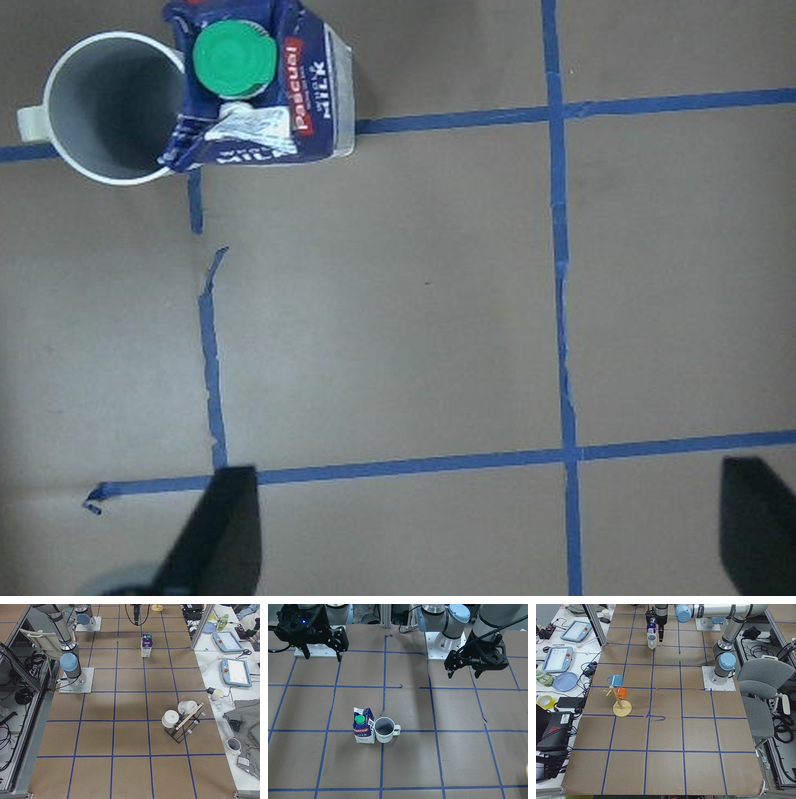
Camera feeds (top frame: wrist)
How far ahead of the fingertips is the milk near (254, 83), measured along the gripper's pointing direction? 16 cm.
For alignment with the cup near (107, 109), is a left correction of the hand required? Yes.
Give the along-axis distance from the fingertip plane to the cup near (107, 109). 33 cm.
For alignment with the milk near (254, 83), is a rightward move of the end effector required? No.
